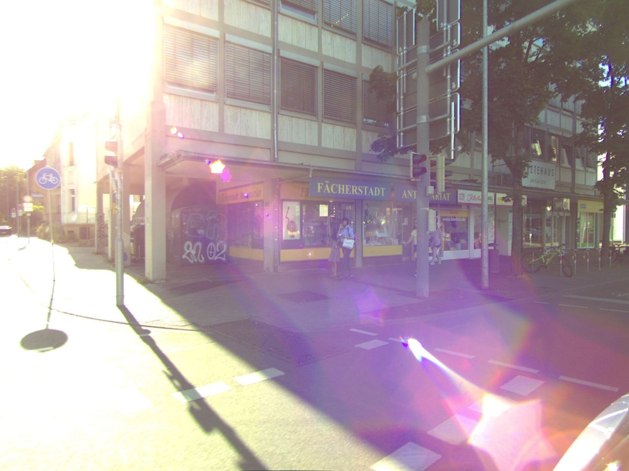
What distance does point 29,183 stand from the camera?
72.0 meters

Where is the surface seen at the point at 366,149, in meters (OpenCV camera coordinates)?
(1.92, -3.06, 14.55)

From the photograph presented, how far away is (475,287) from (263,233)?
6331 millimetres

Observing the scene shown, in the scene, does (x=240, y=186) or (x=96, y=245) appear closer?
(x=240, y=186)

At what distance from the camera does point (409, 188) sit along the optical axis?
44.5ft

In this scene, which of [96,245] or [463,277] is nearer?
[463,277]

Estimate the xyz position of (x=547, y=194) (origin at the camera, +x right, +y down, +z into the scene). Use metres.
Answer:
(11.79, -2.02, 20.63)

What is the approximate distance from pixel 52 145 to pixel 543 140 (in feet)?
198

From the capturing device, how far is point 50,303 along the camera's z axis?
25.1 ft

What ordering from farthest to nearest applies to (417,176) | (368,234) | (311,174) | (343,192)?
(368,234) > (343,192) > (311,174) > (417,176)

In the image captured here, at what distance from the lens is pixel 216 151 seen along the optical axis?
11.1 metres

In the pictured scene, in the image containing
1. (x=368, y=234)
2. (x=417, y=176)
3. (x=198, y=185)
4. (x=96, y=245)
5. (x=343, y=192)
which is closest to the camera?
(x=417, y=176)

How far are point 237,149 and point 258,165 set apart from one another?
1.83 meters

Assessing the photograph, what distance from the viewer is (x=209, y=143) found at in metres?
11.0

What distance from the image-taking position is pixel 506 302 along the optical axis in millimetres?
8648

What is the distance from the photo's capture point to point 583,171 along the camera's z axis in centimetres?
2567

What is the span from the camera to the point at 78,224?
97.0 feet

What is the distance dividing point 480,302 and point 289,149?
23.5 feet

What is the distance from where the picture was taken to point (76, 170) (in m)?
29.9

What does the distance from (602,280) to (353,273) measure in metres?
7.26

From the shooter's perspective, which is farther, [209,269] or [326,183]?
[209,269]

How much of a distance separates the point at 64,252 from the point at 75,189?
40.6 feet

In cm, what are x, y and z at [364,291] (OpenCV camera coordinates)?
(116, 125, 924)
